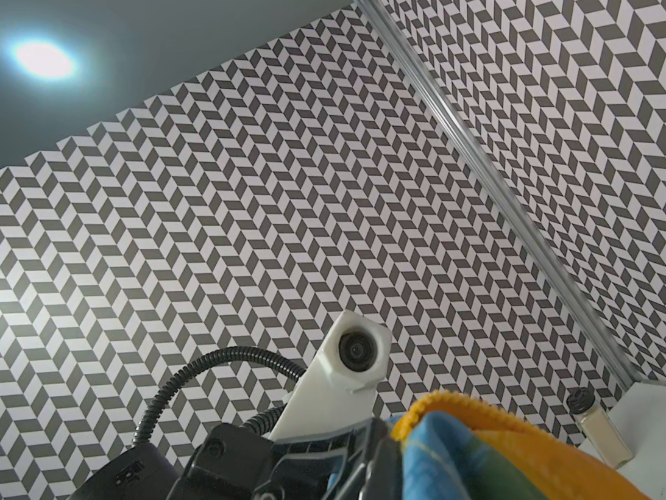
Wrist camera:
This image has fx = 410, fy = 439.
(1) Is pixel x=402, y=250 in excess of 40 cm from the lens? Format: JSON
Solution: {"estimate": true}
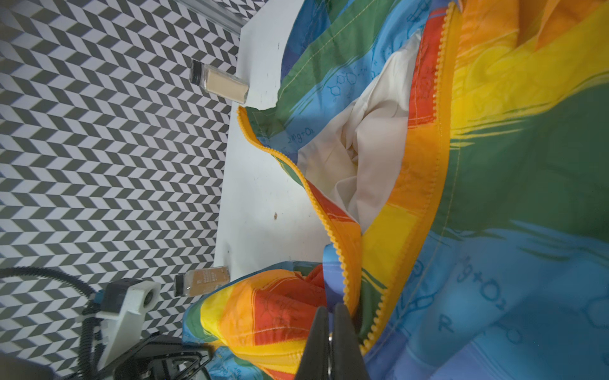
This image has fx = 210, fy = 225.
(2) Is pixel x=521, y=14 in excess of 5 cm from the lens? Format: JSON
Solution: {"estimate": true}
